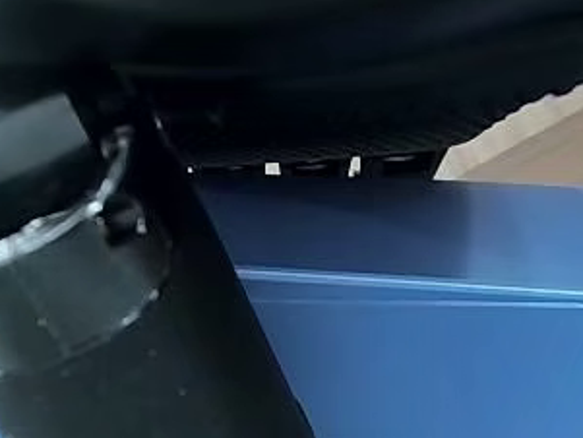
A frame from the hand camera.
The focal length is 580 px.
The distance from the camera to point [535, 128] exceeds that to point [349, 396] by 50.5 centimeters.
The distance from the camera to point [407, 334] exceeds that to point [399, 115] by 2.2 centimeters.
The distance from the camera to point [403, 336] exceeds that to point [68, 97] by 3.8 centimeters.
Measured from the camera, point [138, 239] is 5.6 centimeters away.
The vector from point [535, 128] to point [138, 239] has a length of 60.6 centimeters.
